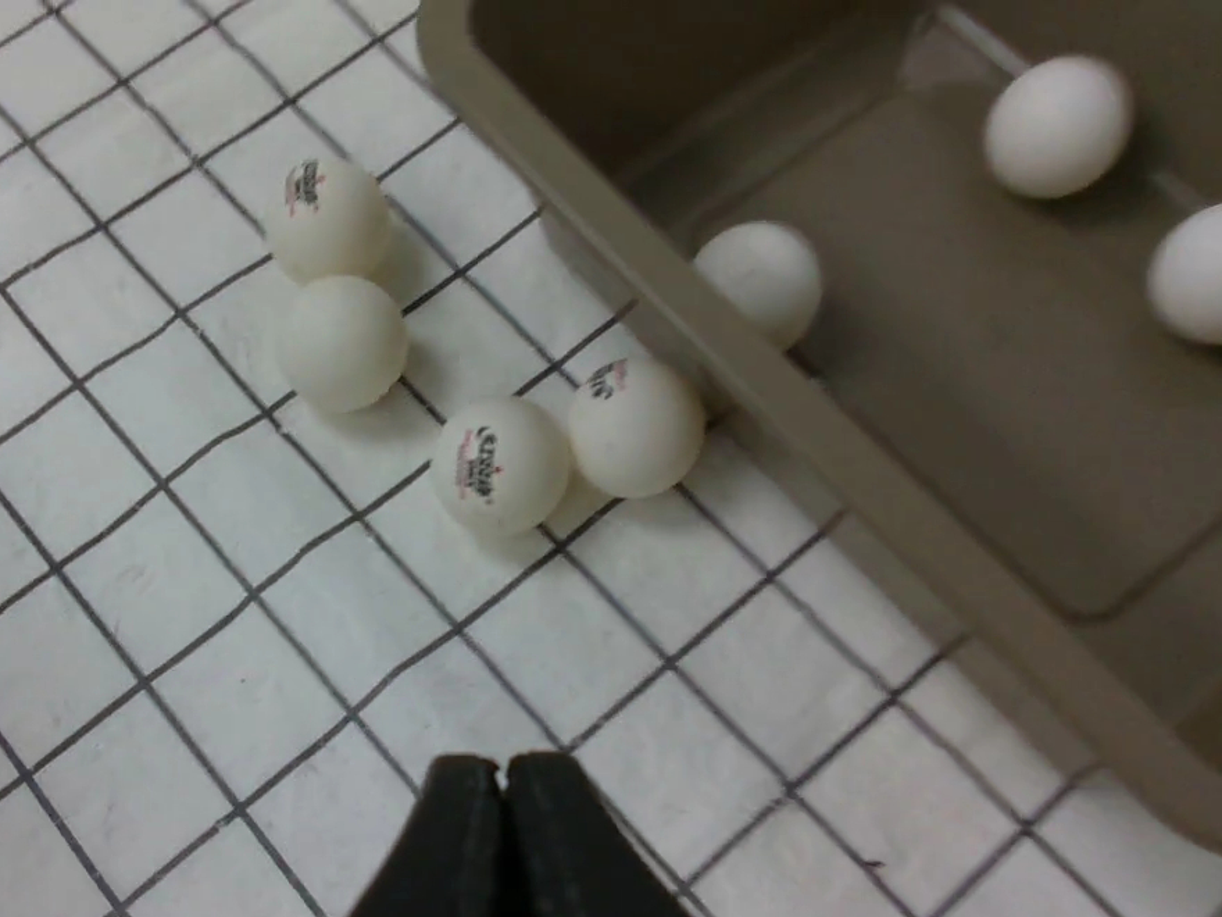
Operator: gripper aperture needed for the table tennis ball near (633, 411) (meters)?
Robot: 0.04 m
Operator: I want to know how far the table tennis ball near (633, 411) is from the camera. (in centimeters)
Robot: 35 cm
